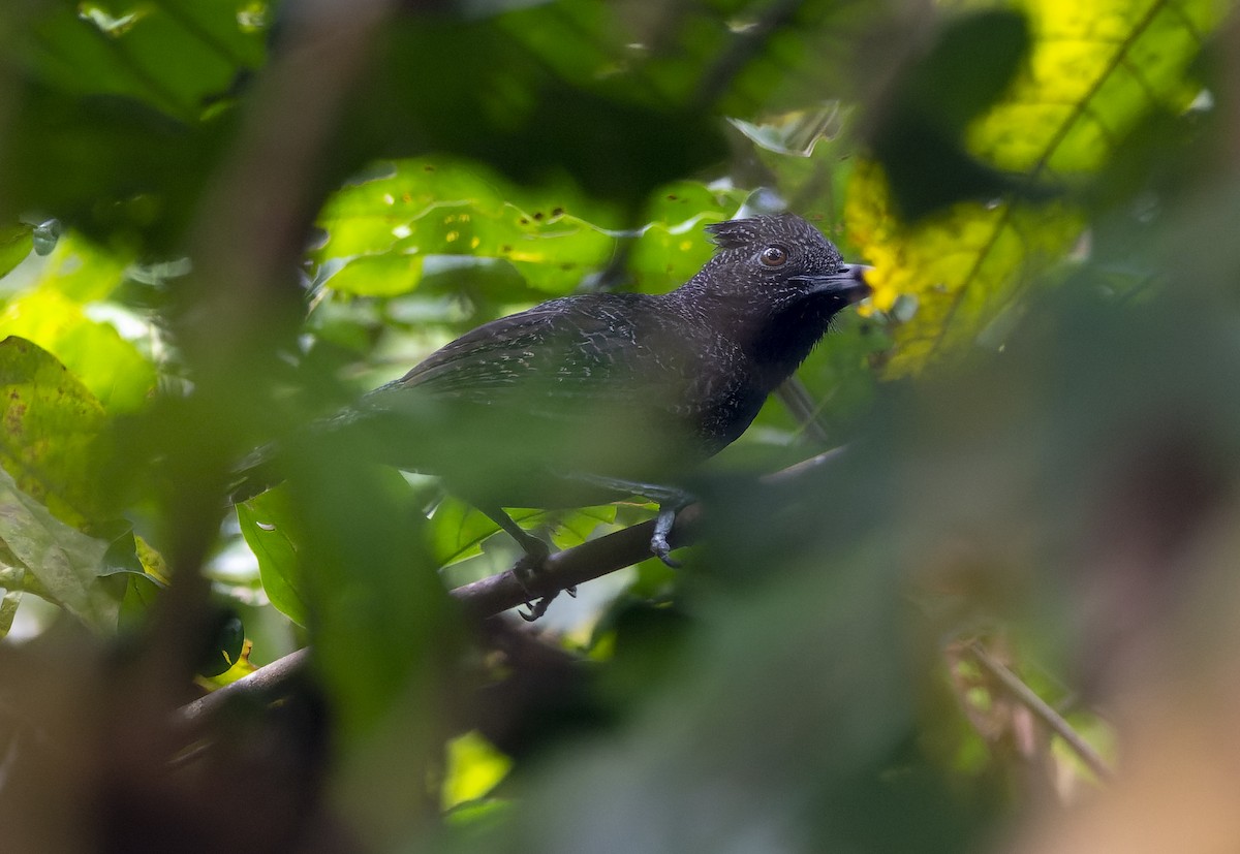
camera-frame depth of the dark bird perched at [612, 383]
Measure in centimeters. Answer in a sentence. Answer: The dark bird perched at [612, 383] appears at a camera distance of 48.1 cm.
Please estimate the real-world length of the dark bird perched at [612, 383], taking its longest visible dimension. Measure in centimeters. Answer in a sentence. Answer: Judging from the image, the dark bird perched at [612, 383] is about 20.5 cm long.
